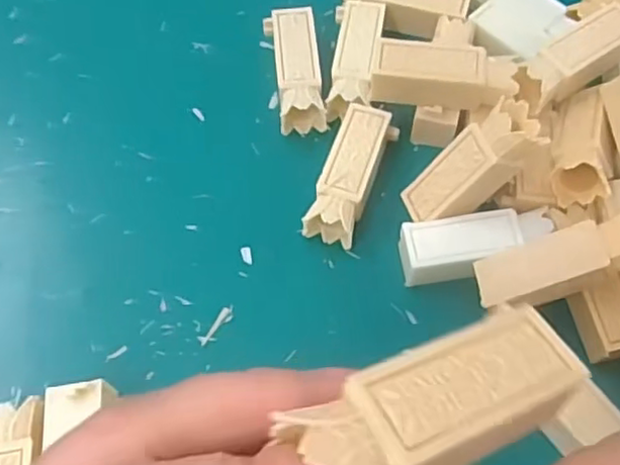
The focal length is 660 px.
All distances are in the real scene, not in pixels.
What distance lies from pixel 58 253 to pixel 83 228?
0.014m

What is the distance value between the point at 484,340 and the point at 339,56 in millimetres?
198

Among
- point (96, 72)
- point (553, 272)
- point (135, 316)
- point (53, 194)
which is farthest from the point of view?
point (96, 72)

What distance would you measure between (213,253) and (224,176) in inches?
1.51

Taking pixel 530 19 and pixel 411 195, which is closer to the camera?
pixel 411 195

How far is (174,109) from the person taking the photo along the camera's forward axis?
1.029 feet

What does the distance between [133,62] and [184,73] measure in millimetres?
27

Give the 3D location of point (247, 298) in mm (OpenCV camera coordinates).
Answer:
(-25, 27, 269)

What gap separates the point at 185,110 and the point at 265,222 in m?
0.072

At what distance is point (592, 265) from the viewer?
229mm

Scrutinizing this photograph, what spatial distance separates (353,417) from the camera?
117 millimetres

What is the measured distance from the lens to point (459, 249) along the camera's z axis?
25.5 cm

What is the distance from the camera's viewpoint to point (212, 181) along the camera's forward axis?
0.295 metres

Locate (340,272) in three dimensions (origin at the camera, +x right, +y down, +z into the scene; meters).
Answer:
(0.013, 0.016, 0.273)

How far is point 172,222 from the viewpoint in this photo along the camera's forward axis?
0.940 ft

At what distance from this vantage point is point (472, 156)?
9.64 inches

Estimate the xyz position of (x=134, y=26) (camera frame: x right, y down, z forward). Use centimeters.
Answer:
(-8.9, -10.5, 33.9)

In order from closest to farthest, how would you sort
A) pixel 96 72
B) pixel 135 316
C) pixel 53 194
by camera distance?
pixel 135 316 → pixel 53 194 → pixel 96 72

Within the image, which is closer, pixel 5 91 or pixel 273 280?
pixel 273 280

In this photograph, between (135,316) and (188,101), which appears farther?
(188,101)

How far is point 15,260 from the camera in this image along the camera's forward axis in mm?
282

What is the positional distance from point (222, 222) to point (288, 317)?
52mm

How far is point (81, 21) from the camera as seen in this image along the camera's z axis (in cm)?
34.2
